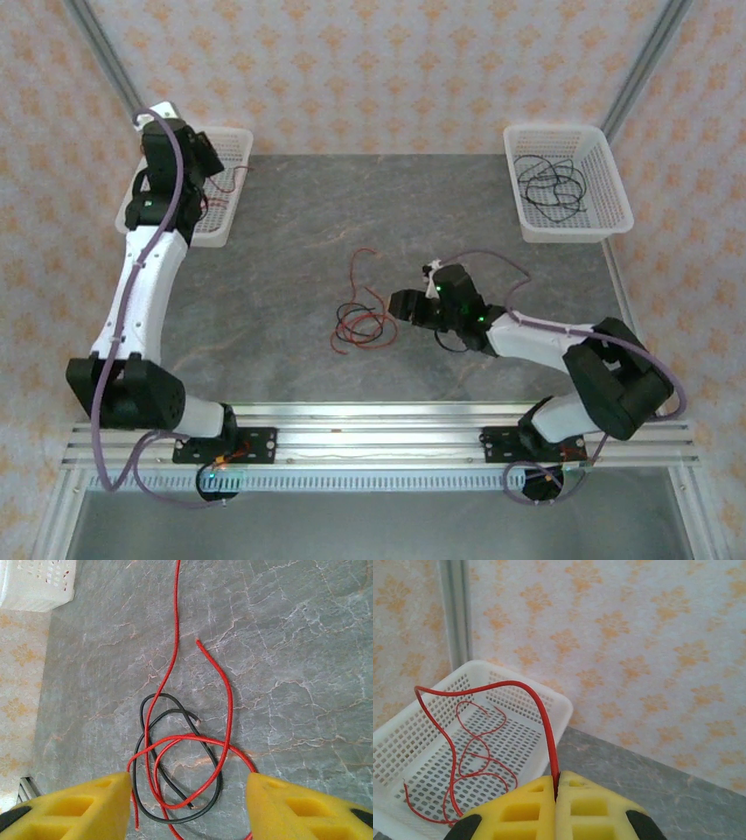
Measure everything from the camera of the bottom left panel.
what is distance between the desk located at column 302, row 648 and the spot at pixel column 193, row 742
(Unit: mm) About 104mm, straight-line.
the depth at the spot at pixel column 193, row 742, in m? 0.185m, roughly.
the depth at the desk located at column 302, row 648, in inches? Roughly 5.2in from the viewpoint.
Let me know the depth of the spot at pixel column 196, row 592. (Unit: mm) 200mm from the camera.
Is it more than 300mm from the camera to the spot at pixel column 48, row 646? Yes
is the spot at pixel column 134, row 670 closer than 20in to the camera Yes
